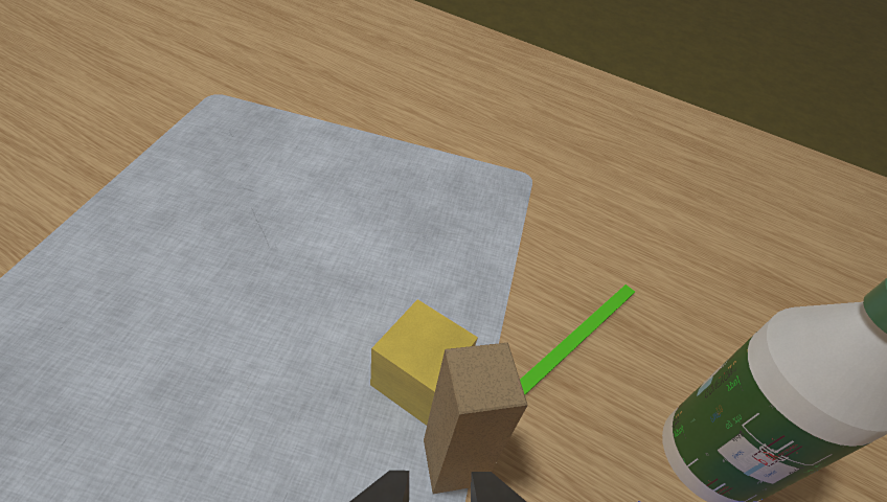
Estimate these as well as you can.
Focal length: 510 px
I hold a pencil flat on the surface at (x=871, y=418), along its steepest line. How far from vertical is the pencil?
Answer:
32 degrees
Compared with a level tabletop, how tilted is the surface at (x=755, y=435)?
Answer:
90 degrees
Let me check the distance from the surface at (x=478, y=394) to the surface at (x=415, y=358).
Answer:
0.087 meters
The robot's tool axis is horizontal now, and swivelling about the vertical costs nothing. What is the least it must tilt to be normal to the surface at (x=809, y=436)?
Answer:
1 degree
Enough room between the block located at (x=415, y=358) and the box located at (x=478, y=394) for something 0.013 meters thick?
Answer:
no
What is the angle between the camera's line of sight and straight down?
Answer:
43 degrees
